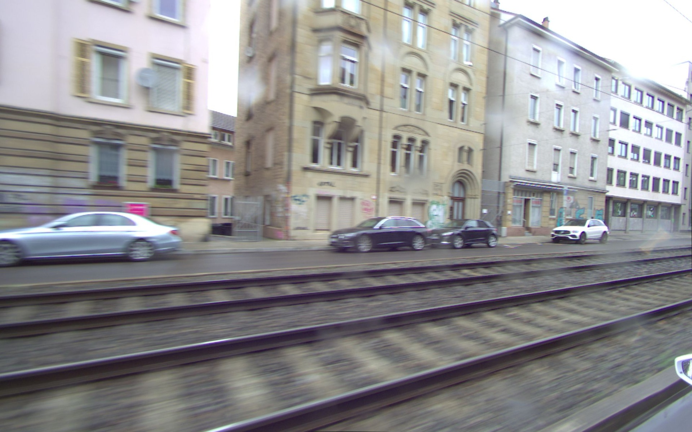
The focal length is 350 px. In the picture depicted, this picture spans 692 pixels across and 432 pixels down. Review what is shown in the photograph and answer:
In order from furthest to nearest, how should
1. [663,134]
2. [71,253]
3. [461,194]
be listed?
[663,134] > [461,194] > [71,253]

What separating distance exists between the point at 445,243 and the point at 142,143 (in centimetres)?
1404

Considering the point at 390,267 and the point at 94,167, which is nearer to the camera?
the point at 390,267

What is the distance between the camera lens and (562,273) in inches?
348

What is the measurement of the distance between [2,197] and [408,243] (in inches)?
581

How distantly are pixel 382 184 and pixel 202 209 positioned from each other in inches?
370

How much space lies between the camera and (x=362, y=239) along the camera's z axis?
14.4 metres

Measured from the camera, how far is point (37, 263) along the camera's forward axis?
905 cm

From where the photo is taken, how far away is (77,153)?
12693 mm

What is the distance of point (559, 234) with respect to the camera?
23510 mm

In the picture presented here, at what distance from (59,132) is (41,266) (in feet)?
18.7

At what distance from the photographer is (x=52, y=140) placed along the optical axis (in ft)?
40.3

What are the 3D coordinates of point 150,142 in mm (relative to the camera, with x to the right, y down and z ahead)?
(-7799, -2899, 13998)

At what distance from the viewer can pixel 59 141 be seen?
12.4m

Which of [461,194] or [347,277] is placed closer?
[347,277]

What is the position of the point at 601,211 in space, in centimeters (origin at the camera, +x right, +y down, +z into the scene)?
(2673, -78, 3748)

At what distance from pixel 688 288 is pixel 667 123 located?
51.0 meters

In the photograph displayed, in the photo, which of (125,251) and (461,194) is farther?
(461,194)

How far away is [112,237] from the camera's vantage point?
9991 mm

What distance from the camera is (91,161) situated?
43.3 feet

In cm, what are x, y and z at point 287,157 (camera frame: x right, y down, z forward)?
(-290, -280, 1674)

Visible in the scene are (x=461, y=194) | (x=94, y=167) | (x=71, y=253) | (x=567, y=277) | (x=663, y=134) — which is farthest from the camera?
(x=663, y=134)

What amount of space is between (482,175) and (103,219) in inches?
959
